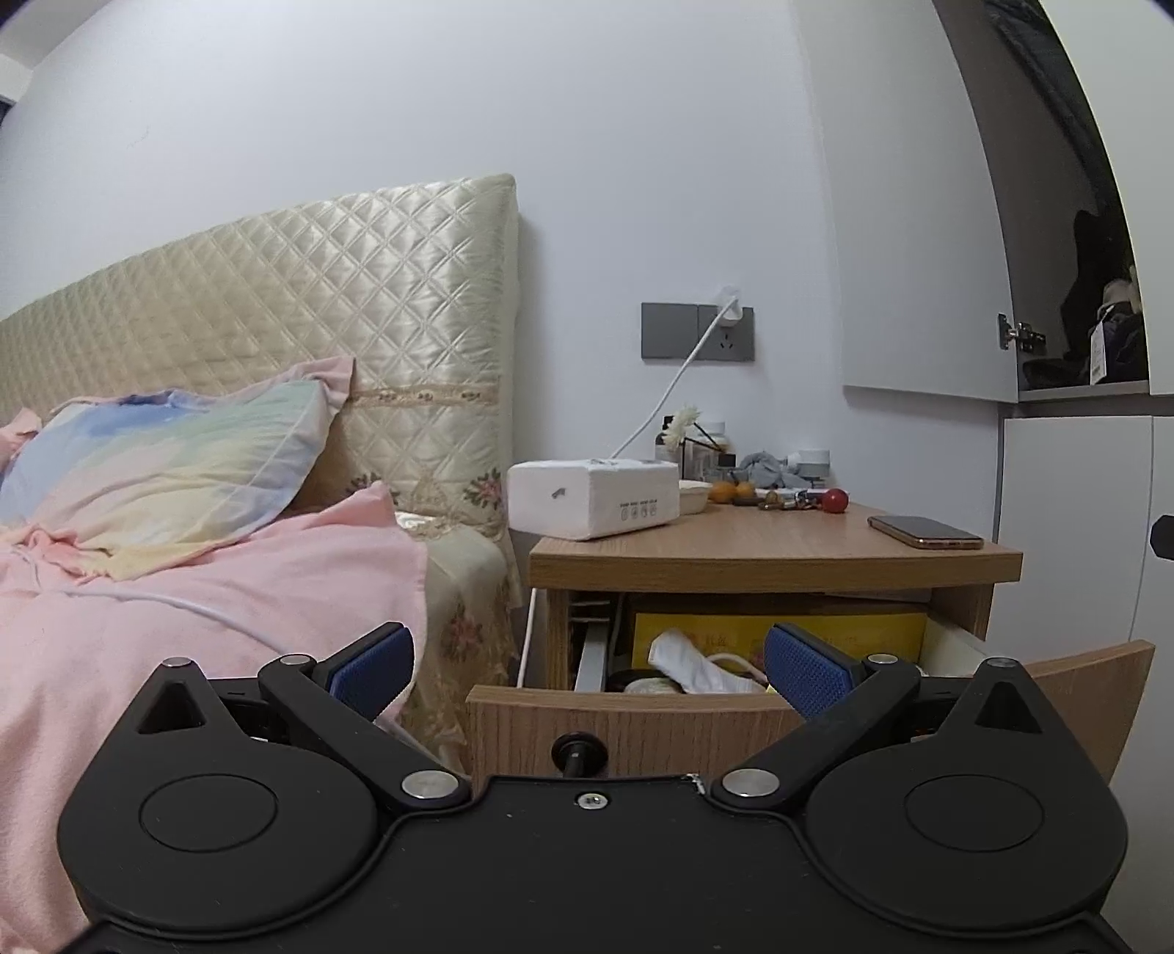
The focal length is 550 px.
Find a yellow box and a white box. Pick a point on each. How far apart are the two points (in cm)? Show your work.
Yellow box: at (894, 630), depth ≈ 42.5 cm
White box: at (552, 498), depth ≈ 42.9 cm
Difference in the image plane ≈ 32.2 cm
Depth difference = 42.9 − 42.5 = 0.4 cm
Distance = √(difference in the image plane² + depth difference²) = √(32.2² + 0.4²) = 32.2 cm
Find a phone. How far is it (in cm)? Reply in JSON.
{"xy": [919, 531], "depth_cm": 41.5}
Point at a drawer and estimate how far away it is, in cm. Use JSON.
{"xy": [650, 733], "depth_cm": 20.7}
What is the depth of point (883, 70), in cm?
69.5
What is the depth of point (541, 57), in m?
0.75
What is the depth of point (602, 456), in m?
0.82
